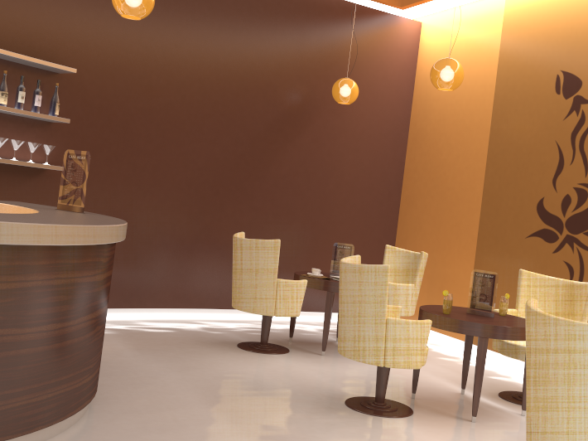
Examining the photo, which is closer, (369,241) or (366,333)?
(366,333)

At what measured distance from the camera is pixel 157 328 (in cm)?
708

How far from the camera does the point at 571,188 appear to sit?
22.0ft

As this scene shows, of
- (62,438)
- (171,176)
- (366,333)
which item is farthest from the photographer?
(171,176)

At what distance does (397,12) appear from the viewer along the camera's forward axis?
9.11 meters

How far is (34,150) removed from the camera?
20.9ft

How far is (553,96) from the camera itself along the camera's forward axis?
7.00 metres

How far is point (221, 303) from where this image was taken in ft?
26.5

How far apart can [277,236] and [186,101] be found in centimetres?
186

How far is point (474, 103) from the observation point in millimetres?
8050

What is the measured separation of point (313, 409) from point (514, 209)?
350 cm

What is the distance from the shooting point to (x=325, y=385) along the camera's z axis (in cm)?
562

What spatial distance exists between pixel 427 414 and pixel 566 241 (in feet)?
8.30

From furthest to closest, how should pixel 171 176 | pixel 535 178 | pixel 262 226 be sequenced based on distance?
pixel 262 226, pixel 171 176, pixel 535 178

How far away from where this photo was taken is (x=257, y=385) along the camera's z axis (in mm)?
5387

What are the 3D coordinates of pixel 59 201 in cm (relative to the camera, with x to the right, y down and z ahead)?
(-160, -13, 507)

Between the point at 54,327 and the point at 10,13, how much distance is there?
361 centimetres

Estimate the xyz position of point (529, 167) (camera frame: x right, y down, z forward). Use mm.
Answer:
(2342, -530, 7209)

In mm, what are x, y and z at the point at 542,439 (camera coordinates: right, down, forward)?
(1103, 969, 3256)

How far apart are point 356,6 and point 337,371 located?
4590mm

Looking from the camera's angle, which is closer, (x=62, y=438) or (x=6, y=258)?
(x=6, y=258)

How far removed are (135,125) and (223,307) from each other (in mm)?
2202
